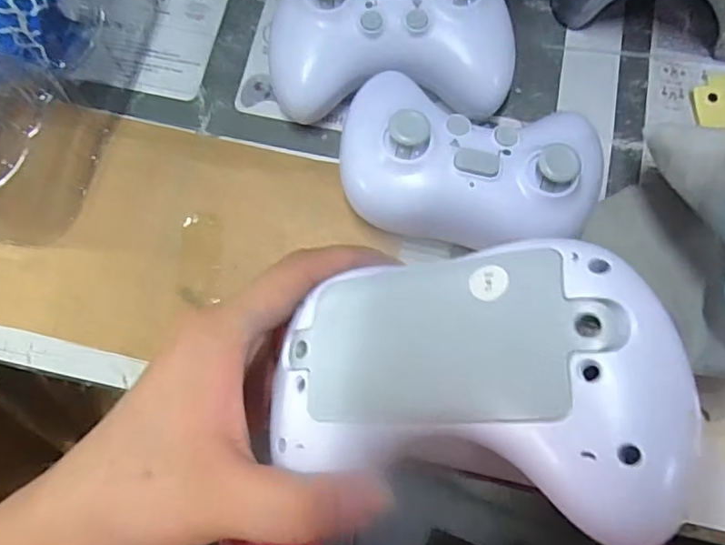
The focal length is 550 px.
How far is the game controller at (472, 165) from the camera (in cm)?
23.6
